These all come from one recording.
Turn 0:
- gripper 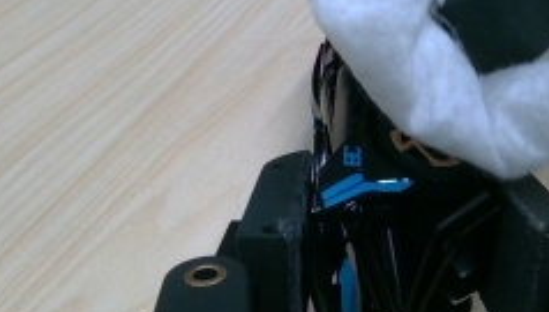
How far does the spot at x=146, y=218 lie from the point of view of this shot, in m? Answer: 0.165 metres.
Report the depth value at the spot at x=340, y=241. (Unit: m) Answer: 0.085 metres.
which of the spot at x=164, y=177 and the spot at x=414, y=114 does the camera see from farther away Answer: The spot at x=164, y=177.
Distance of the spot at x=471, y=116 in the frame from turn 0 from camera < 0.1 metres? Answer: Yep.
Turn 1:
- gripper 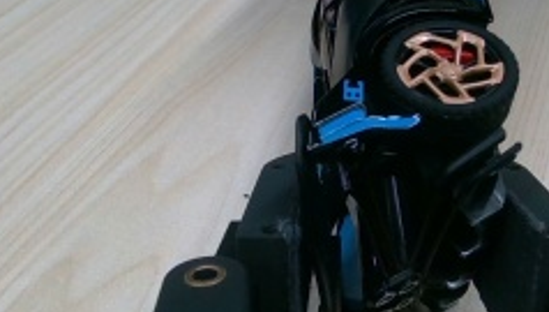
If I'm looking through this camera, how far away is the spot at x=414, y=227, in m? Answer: 0.078 metres.
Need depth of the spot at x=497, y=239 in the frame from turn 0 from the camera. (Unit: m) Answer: 0.079 metres.
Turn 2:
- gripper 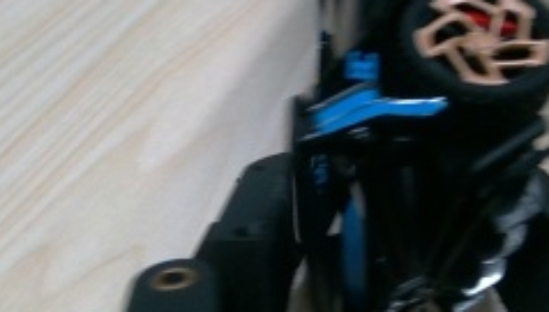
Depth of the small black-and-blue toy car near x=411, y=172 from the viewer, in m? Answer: 0.066 metres.
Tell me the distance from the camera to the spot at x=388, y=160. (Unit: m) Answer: 0.067 metres.
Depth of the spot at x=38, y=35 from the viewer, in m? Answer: 0.180 metres.
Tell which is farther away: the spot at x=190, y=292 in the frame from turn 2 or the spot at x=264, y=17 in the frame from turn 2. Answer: The spot at x=264, y=17 in the frame from turn 2.
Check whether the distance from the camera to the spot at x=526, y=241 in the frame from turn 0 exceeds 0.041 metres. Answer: Yep.
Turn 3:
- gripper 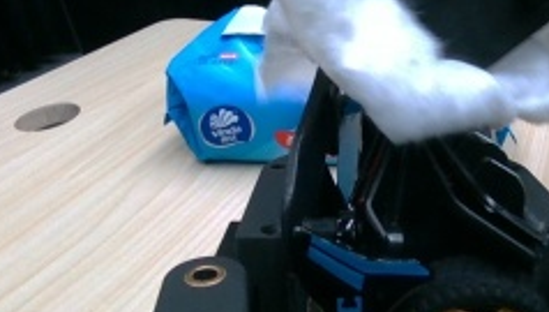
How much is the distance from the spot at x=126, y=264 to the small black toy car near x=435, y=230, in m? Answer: 0.233 metres.
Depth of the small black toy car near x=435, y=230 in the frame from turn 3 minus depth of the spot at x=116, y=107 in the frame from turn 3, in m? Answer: -0.370 metres.
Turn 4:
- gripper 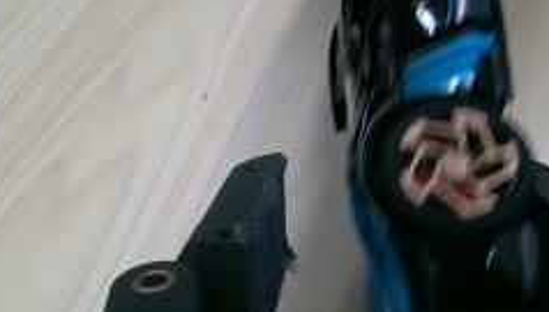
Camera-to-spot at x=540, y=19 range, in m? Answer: 0.160 metres.
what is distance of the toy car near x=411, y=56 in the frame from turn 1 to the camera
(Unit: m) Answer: 0.068 metres.
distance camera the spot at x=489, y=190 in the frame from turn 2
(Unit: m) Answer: 0.061 metres.
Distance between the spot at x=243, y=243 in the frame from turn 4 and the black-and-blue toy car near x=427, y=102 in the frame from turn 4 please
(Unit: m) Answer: 0.034 metres.
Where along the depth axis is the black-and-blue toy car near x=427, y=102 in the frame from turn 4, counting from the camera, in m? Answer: 0.073 metres.
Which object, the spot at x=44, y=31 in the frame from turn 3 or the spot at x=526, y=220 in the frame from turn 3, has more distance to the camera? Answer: The spot at x=44, y=31 in the frame from turn 3.
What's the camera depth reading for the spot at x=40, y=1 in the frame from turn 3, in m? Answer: 2.027 metres.
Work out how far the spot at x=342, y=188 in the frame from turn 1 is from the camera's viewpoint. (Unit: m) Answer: 0.083 metres.
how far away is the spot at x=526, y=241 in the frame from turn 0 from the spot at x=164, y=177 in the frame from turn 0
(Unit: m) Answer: 0.129 metres.
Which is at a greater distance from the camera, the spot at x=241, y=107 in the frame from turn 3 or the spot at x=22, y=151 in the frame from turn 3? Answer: The spot at x=22, y=151 in the frame from turn 3.
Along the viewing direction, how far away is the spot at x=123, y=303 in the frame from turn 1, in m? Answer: 0.132 metres.
